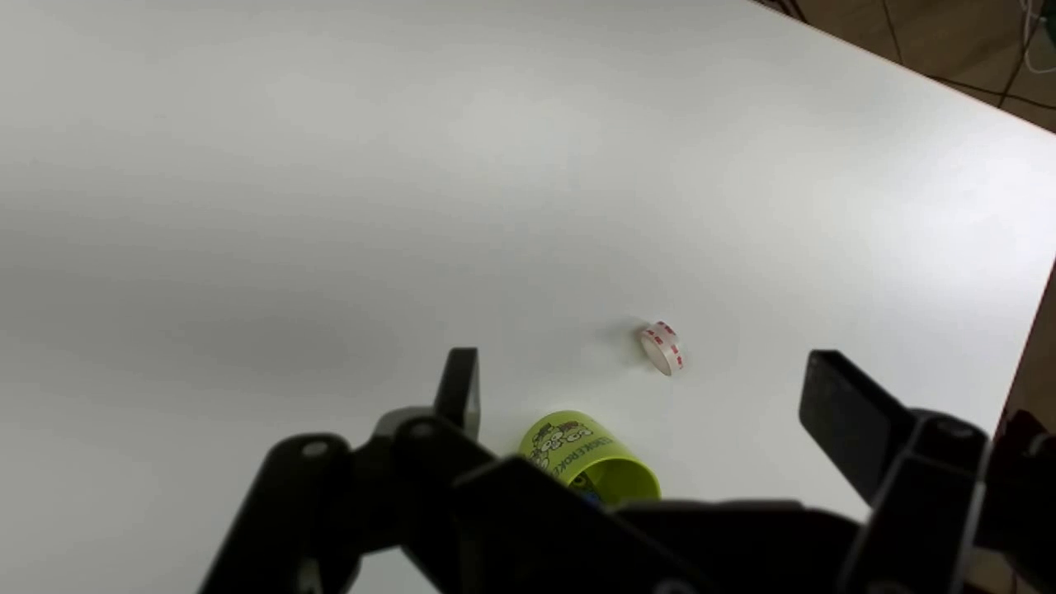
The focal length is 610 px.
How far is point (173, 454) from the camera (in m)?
0.430
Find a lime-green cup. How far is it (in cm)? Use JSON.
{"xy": [570, 446], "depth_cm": 45.4}
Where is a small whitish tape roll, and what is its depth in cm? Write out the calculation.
Pixel: (662, 343)
Endpoints: (650, 325), (678, 371)
Span in the image = √((678 - 650)² + (371 - 325)²) = 54 px
True span ≈ 4.4 cm
Depth = focal length × true span / span in the image = 610 × 4.4 / 54 = 49.7 cm
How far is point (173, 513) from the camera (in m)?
0.437
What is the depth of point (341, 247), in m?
0.437
